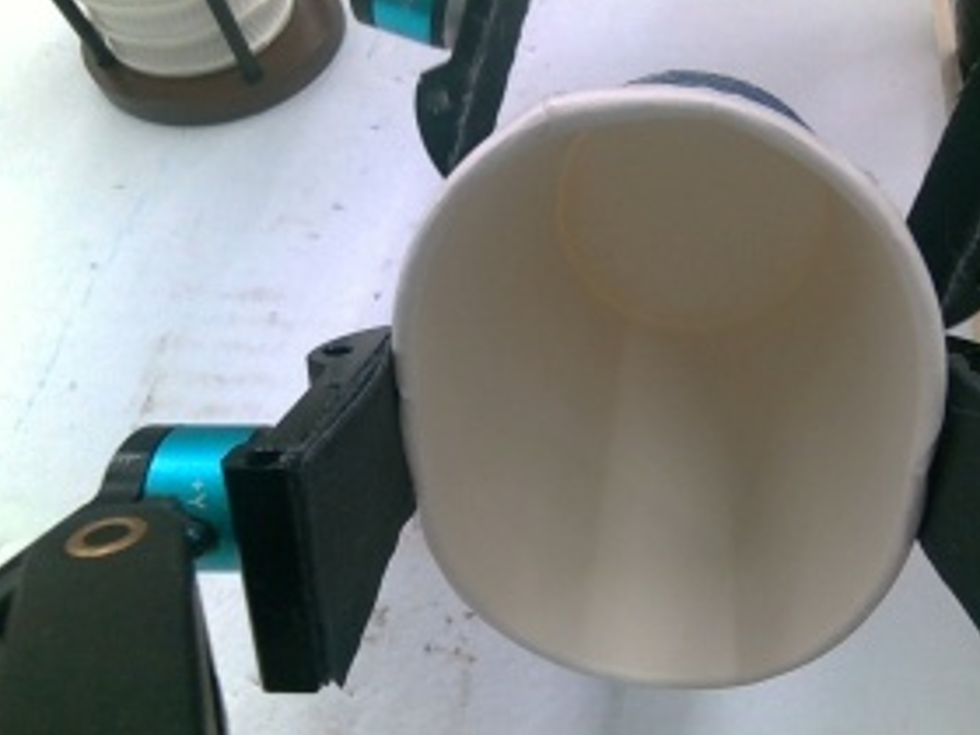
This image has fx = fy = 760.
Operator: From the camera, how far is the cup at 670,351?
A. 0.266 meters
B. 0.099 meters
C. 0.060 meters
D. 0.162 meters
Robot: D
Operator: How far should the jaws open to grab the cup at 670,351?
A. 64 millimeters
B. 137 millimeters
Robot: A
